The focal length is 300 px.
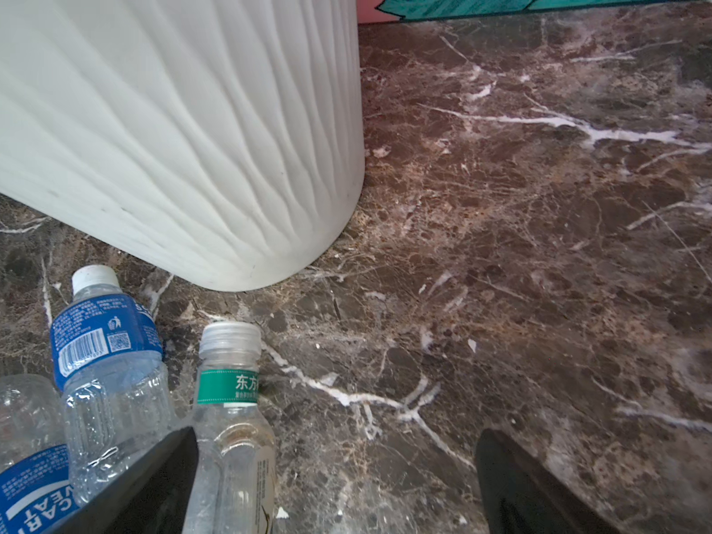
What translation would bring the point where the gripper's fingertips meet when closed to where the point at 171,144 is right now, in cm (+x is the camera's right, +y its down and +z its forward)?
(-6.2, -9.6, 1.7)

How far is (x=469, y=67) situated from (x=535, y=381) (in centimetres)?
27.1

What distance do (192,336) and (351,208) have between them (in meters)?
0.168

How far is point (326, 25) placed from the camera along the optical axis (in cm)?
13.2

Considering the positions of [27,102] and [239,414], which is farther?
[239,414]

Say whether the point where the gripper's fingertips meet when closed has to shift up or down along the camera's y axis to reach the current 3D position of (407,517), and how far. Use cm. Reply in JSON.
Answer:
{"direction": "down", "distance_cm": 8.8}

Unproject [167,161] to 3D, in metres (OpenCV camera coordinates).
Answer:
(-0.075, -0.039, 0.114)

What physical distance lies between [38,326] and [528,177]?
463mm

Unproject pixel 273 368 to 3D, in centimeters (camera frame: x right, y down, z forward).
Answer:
(-6.4, 7.3, 22.2)

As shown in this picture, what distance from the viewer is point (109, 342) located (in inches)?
7.33

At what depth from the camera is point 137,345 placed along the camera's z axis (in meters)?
0.198

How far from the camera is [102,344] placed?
184 millimetres

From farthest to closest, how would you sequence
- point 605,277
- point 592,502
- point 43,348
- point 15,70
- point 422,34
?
point 422,34 > point 43,348 > point 605,277 > point 592,502 > point 15,70

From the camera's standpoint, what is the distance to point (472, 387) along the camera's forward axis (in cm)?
20.1

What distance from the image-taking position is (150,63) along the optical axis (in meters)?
0.088

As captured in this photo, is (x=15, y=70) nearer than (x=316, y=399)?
Yes

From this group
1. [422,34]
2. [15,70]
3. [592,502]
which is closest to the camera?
[15,70]

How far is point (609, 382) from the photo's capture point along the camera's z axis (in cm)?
19.2

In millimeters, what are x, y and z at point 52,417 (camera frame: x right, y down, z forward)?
(-223, 103, 200)

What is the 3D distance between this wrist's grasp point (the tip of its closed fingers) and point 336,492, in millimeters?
125

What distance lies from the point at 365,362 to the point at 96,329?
0.185 metres

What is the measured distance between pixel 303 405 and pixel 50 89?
197 millimetres

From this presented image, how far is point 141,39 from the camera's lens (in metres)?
0.083

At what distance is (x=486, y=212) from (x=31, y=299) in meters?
0.441

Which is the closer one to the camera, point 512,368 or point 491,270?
point 512,368

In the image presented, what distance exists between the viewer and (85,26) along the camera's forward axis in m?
0.074

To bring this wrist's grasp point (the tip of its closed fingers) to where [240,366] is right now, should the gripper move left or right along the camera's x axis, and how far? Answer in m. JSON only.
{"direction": "left", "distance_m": 0.067}
